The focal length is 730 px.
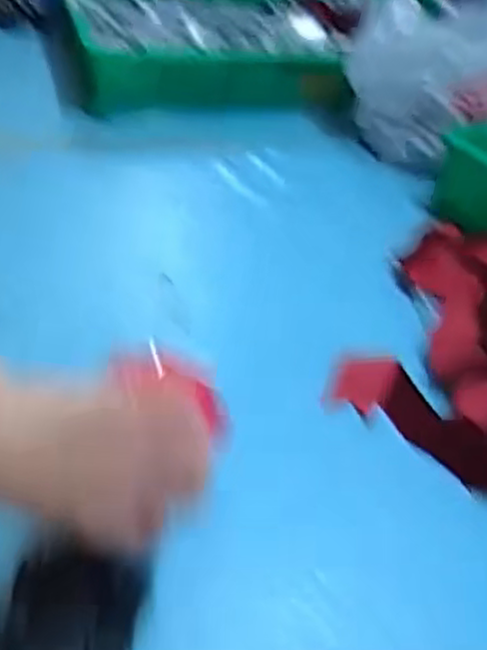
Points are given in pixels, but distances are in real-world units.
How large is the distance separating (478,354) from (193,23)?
718 millimetres

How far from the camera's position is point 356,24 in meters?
0.901

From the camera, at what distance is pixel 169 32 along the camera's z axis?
1052 mm

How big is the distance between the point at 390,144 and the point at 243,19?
37.4cm

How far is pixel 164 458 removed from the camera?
1.063 ft

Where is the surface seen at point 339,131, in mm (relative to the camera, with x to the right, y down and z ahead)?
(110, -222, 874)

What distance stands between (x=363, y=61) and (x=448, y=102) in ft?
0.489

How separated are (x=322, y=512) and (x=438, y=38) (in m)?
0.619

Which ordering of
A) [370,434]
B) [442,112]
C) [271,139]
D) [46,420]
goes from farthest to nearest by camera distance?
1. [271,139]
2. [442,112]
3. [370,434]
4. [46,420]

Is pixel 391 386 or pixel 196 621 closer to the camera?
pixel 196 621

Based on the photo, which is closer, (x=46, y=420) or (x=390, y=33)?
(x=46, y=420)

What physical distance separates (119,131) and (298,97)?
21.7 centimetres

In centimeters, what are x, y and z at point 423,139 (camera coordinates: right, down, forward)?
(19.3, -19.8, 82.1)

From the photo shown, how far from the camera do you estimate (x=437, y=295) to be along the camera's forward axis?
649mm

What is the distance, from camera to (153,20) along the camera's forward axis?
104.4cm

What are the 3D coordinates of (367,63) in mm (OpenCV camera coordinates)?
(142, -300, 883)

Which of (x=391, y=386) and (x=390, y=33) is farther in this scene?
(x=390, y=33)

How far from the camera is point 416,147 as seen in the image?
829 mm

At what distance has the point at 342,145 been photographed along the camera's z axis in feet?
2.832

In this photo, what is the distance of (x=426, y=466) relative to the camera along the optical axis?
512mm

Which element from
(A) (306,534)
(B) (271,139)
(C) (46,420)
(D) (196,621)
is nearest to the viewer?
(C) (46,420)

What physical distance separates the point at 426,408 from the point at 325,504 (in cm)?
11.9

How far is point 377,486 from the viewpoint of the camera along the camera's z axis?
49.5 cm
